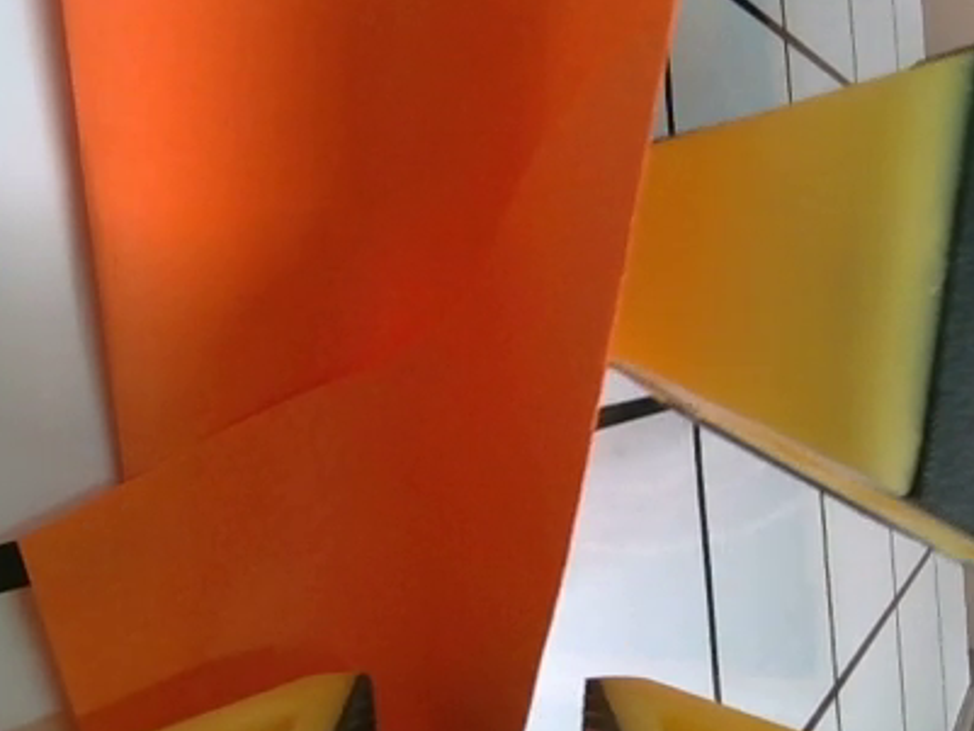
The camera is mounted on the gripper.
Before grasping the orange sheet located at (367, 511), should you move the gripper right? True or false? false
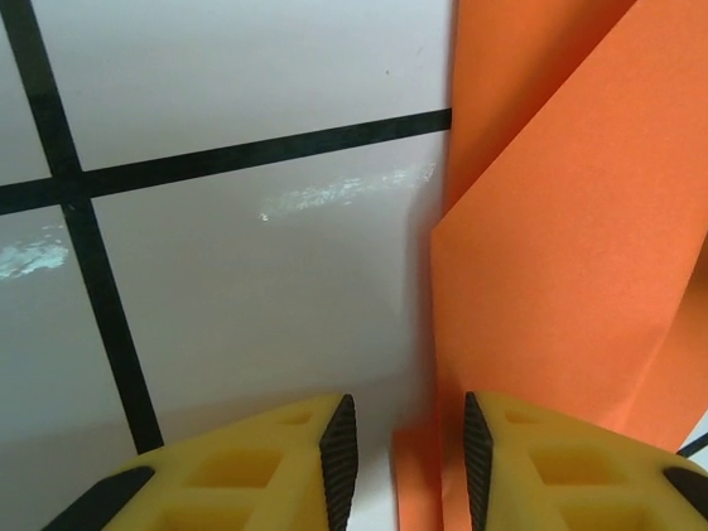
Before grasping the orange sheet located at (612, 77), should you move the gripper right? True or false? true
